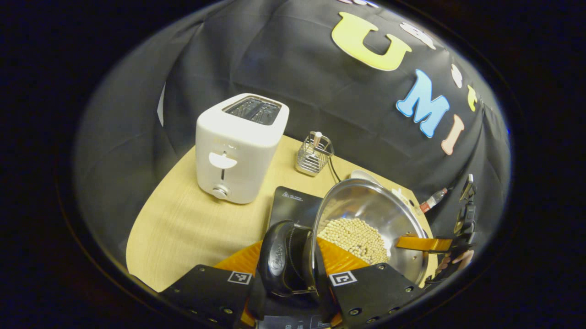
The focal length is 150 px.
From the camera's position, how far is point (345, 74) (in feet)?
1.000

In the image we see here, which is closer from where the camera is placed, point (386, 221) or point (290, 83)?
point (386, 221)

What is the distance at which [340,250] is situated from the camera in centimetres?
10.8

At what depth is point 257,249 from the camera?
0.111m

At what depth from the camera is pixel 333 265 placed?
83 millimetres

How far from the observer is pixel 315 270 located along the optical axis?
0.084m

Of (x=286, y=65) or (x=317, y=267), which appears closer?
(x=317, y=267)

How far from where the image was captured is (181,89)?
27.9cm

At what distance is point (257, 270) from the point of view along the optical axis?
0.078m

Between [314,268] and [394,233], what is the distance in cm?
26.3

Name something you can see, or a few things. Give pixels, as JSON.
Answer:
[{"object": "induction cooktop", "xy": [293, 203]}]

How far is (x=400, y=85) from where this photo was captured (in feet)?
0.939

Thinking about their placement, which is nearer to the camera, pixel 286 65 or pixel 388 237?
pixel 388 237

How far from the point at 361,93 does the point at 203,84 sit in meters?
0.459

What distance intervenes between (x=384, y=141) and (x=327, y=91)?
0.266m

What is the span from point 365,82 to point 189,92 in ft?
1.680

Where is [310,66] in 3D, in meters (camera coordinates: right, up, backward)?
(0.050, 0.307, -0.299)

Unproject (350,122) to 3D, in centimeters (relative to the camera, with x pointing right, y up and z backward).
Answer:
(18.1, 15.9, -40.6)
